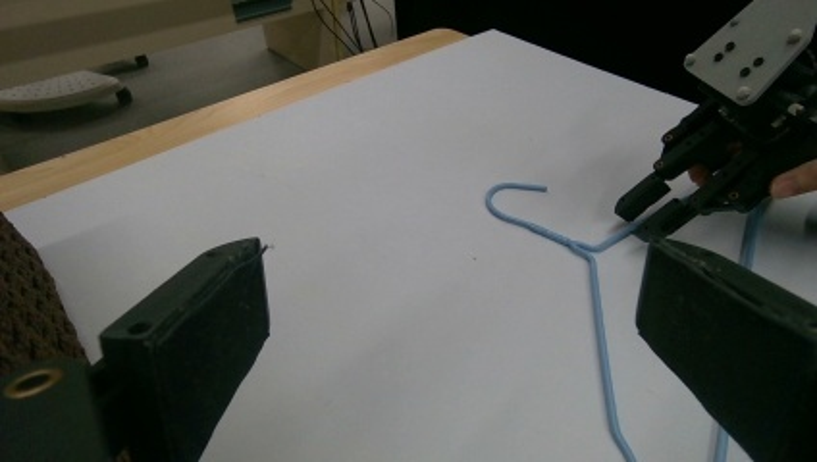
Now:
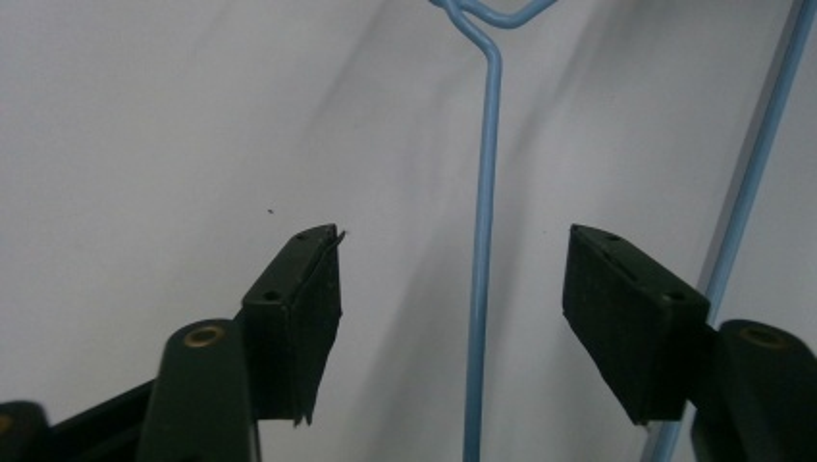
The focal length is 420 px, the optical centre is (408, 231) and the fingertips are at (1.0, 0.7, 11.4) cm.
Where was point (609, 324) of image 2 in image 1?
[651, 318]
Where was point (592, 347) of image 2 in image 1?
[641, 330]
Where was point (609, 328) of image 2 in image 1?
[650, 320]
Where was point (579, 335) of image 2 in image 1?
[637, 326]
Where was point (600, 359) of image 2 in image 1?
[640, 329]
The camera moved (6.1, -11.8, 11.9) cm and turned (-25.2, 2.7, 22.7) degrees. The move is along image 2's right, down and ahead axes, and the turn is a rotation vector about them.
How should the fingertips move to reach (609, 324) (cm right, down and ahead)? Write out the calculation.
Same point in image 1: (651, 318)
Lens distortion: small
Without the rotation = (651, 318) rotated by (25.2, -2.7, -22.7) degrees = (616, 34)
Disparity in y = 34 - 324 = -290 px
Pixels from centre = 34 - 231 = -197 px
Depth = (focal length × move down - pixels from centre × move ahead) / disparity = (420 × (-11.8) - (-197) × 11.9) / (-290) = (-4956 - (-2344.3)) / (-290) = -2611.7 / (-290) = 9.0 cm
Right of the camera = (x - centre x) × depth / focal length = (609 - 408) × 9.0 / 420 = 4.3 cm
Down from the camera = (y - centre y) × depth / focal length = (324 - 231) × 9.0 / 420 = 2.0 cm
From the fingertips = (right, down, depth) - fingertips = (4.3, 2.0, 9.0) - (1.0, 0.7, 11.4) = (3.3, 1.3, -2.4) cm
Between the fingers? maybe
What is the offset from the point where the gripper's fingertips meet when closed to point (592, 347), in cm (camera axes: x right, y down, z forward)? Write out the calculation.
Same point in image 1: (641, 330)
Lens distortion: small
Without the rotation = (641, 330) rotated by (25.2, -2.7, -22.7) degrees = (608, 50)
Disparity in y = 50 - 347 = -297 px
Pixels from centre = 50 - 231 = -181 px
Depth = (focal length × move down - pixels from centre × move ahead) / disparity = (420 × (-11.8) - (-181) × 11.9) / (-297) = (-4956 - (-2153.9)) / (-297) = -2802.1 / (-297) = 9.4 cm
Right of the camera = (x - centre x) × depth / focal length = (592 - 408) × 9.4 / 420 = 4.1 cm
Down from the camera = (y - centre y) × depth / focal length = (347 - 231) × 9.4 / 420 = 2.6 cm
From the fingertips = (right, down, depth) - fingertips = (4.1, 2.6, 9.4) - (1.0, 0.7, 11.4) = (3.1, 1.9, -2.0) cm
Between the fingers? maybe
